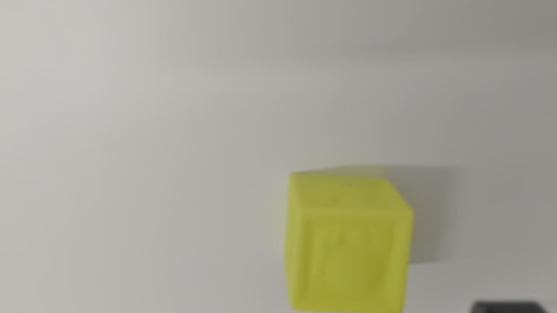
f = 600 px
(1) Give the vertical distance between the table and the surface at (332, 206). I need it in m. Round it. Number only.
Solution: 0.05
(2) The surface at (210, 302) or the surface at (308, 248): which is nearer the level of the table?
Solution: surface at (210, 302)
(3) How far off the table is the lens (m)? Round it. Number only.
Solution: 0.31
